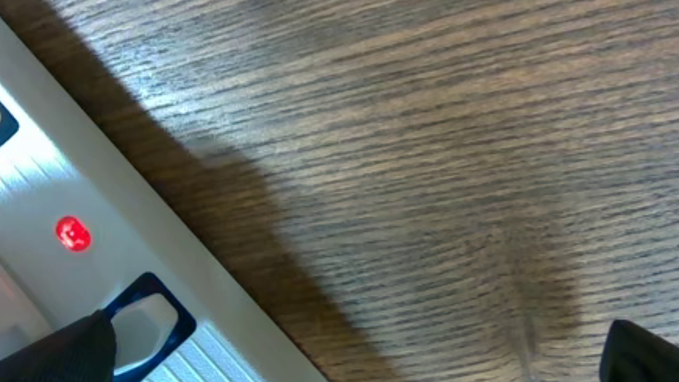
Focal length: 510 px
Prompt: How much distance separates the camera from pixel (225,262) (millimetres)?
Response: 117mm

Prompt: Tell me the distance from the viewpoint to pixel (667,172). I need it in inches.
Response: 3.7in

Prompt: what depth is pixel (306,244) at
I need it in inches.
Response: 4.4in

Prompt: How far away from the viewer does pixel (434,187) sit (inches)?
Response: 4.1in

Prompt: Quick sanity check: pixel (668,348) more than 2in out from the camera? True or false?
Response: true

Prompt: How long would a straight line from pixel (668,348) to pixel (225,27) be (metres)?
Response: 0.100m

